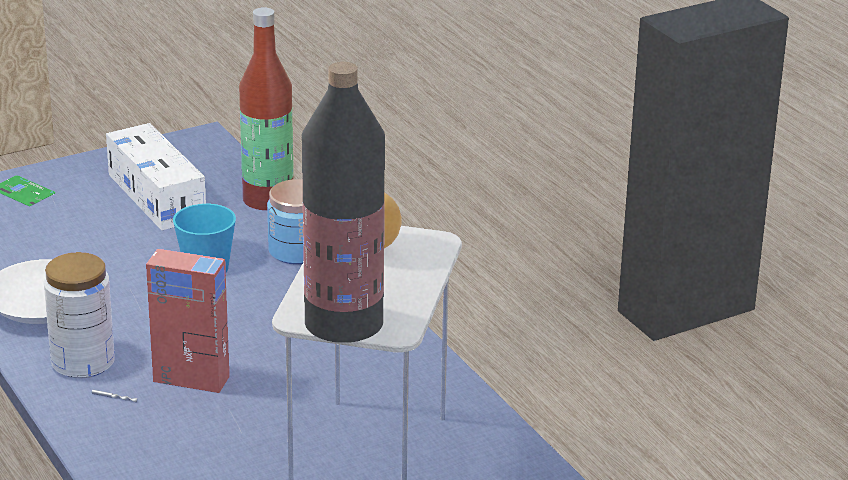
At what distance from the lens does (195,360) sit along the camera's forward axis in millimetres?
2568

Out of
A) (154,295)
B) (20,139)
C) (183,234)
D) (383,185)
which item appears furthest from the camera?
(20,139)

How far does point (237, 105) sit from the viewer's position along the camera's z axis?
15.445ft

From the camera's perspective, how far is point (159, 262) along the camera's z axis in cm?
251.7

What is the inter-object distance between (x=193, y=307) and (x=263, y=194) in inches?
18.82

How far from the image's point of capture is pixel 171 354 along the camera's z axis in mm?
2574

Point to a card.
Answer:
(24, 190)

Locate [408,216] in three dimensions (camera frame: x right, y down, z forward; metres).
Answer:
(-0.033, -0.049, 4.274)

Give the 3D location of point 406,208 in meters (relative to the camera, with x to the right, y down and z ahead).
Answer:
(-0.037, -0.067, 4.303)

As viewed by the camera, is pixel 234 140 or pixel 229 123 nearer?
pixel 234 140

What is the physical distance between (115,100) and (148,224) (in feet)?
5.975

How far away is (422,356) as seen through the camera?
104.95 inches

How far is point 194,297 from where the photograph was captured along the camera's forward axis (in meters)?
2.520

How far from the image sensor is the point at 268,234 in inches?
112.83

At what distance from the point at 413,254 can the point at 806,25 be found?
117.36 inches

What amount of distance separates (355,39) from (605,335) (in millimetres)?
1424

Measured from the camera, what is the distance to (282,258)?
2855 mm

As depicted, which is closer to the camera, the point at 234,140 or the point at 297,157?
the point at 234,140
